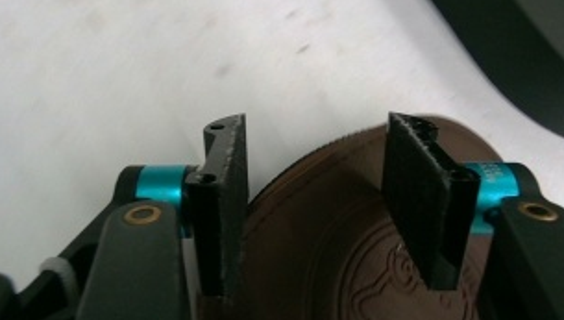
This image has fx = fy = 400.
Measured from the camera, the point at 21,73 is 11.6 cm away.
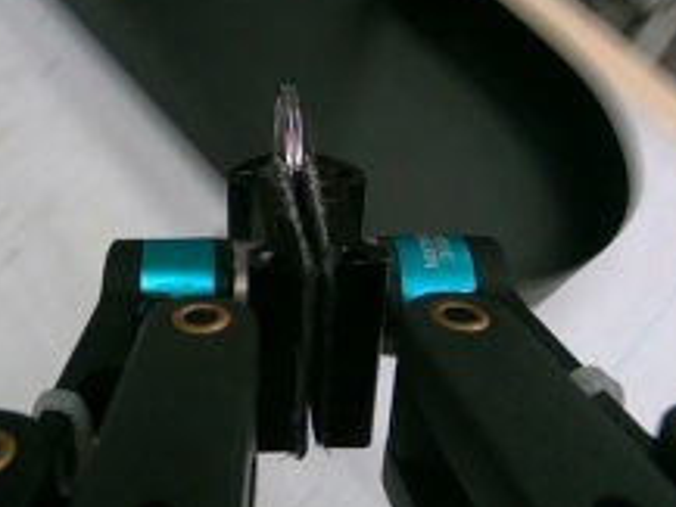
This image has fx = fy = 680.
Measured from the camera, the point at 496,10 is 29.7 cm away.
